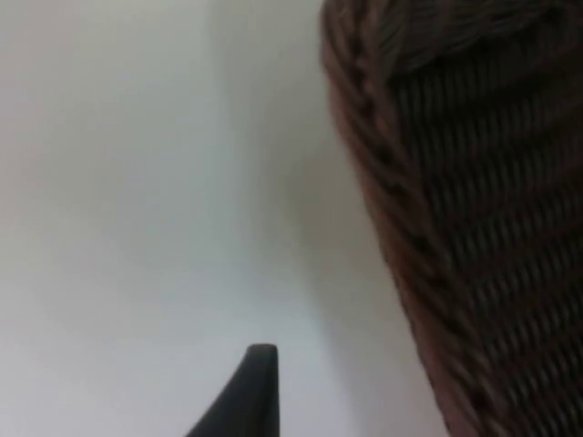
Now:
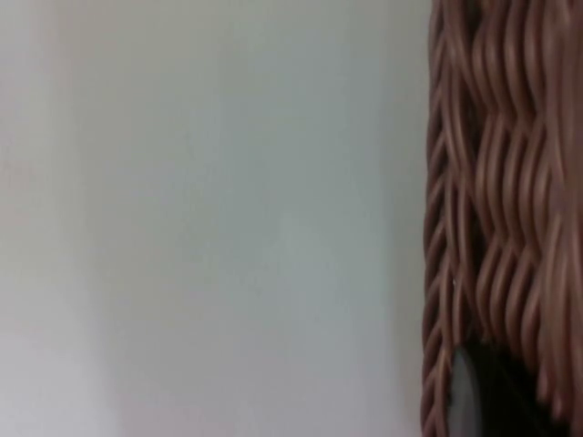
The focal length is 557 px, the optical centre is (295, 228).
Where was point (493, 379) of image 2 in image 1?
on the gripper
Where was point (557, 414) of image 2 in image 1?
on the gripper
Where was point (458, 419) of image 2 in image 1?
on the gripper
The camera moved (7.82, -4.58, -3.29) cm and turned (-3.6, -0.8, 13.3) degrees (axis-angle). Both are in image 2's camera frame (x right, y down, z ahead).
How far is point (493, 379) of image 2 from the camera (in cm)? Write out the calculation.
Same point in image 1: it moves with the camera, so can't triangulate
Depth by eye ≈ 12.3 cm
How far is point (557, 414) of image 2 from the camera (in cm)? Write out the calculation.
Same point in image 1: it moves with the camera, so can't triangulate
Depth by eye ≈ 10.9 cm
